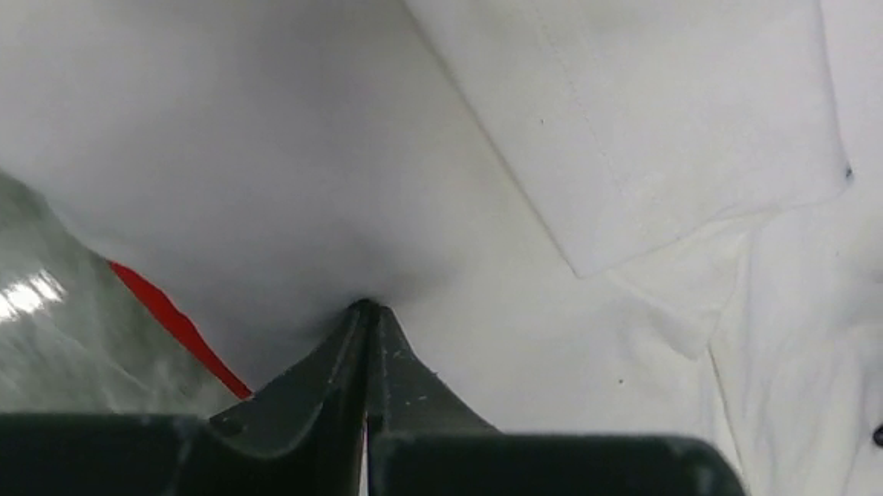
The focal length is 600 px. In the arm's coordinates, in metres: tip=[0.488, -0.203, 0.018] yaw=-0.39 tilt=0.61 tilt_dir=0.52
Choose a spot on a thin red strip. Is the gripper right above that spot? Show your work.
Thin red strip: pixel (173, 326)
Going straight down, the gripper lands at: (367, 316)
Offset right in the picture: about -0.045 m
Offset up in the picture: about 0.006 m
Picture right, in the arm's axes = (cos(yaw), sin(yaw)) = (cos(-0.39), sin(-0.39)) = (0.925, -0.380)
Picture up, in the arm's axes = (-sin(yaw), cos(yaw)) = (0.380, 0.925)
Move = offset right * picture right + offset up * picture up = -0.045 * (0.925, -0.380) + 0.006 * (0.380, 0.925) = (-0.039, 0.023) m
Goal = tip + move = (0.488, -0.203) + (-0.039, 0.023) = (0.449, -0.180) m
Length of the move = sqrt((-0.039)^2 + 0.023^2) = 0.045 m
Lined up (within 0.02 m)? 0.045 >= 0.02, so no
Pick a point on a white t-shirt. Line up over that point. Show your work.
White t-shirt: pixel (288, 104)
Going straight down, the gripper lands at: (367, 316)
Offset right in the picture: about -0.018 m
Offset up in the picture: about 0.053 m
Picture right, in the arm's axes = (cos(yaw), sin(yaw)) = (cos(-0.39), sin(-0.39)) = (0.925, -0.380)
Picture up, in the arm's axes = (-sin(yaw), cos(yaw)) = (0.380, 0.925)
Move = offset right * picture right + offset up * picture up = -0.018 * (0.925, -0.380) + 0.053 * (0.380, 0.925) = (0.003, 0.056) m
Goal = tip + move = (0.488, -0.203) + (0.003, 0.056) = (0.491, -0.147) m
Length of the move = sqrt(0.003^2 + 0.056^2) = 0.056 m
Already lined up (within 0.02 m)? 0.056 >= 0.02, so no
